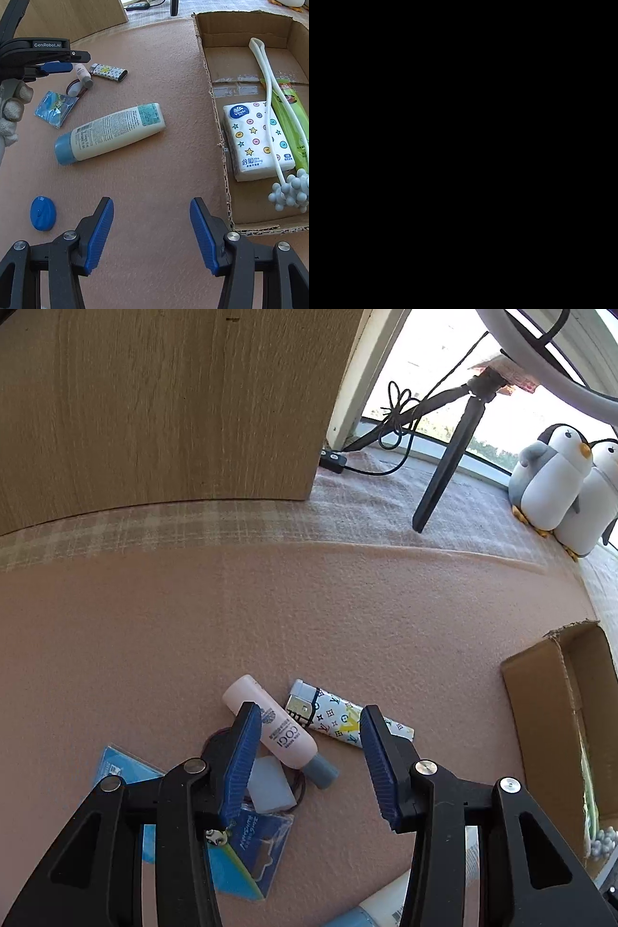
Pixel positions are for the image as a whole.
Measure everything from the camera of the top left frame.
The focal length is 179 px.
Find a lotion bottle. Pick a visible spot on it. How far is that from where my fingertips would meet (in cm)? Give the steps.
Where the fingertips would meet: pixel (152, 204), depth: about 12.9 cm
Lotion bottle: pixel (109, 134), depth: about 19.6 cm
Forward = object depth - fingertip depth = 19.6 - 12.9 = 6.7 cm
Right of the fingertips: about -4.7 cm
Down from the fingertips: about -6.0 cm
Total distance = sqrt(forward^2 + right^2 + down^2) = sqrt(6.7^2 + (-4.7)^2 + (-6.0)^2) = 10.1 cm
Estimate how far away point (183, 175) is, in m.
0.181
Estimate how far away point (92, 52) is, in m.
0.320
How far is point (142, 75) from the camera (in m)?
0.247
